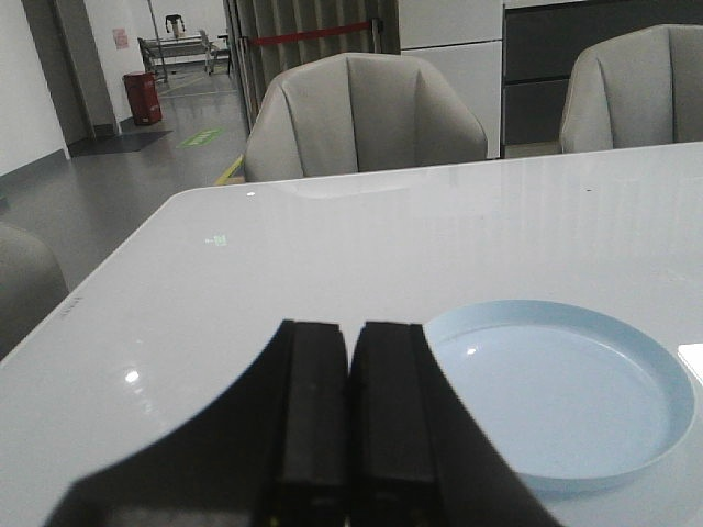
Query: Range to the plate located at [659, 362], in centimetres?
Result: Around 38.5 centimetres
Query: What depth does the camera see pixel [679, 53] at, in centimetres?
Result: Around 100.6 centimetres
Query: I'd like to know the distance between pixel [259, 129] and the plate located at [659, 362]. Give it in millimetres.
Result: Around 849 millimetres
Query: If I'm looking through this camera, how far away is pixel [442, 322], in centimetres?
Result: Around 44.7 centimetres
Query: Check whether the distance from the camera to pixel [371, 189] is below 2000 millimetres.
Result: Yes
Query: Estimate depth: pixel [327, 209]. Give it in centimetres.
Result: Around 76.0 centimetres
